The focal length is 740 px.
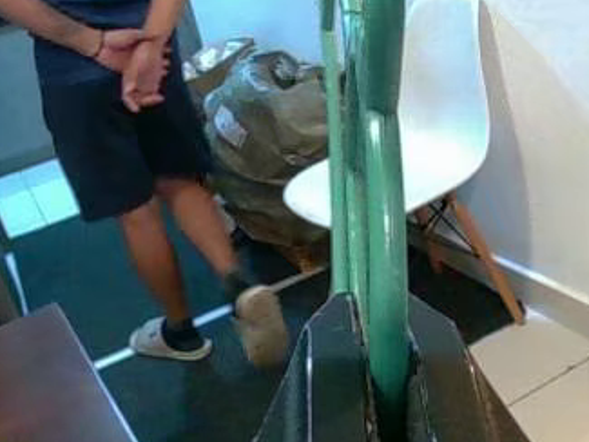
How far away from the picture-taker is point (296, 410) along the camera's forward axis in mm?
80

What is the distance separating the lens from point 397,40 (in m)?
0.085

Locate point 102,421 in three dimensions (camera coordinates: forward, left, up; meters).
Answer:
(0.579, 0.149, -0.156)

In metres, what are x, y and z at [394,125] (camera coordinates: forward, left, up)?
(0.091, -0.012, 0.012)

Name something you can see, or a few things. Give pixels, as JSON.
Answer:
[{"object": "white chair", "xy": [430, 104]}, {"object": "green hanger", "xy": [370, 122]}]

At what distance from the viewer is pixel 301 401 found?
8.0 centimetres

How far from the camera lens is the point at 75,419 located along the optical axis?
591 mm

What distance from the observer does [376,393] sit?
0.271 feet

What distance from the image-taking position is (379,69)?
8.7cm

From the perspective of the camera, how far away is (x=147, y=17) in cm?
145.1

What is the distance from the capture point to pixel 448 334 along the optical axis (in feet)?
0.282
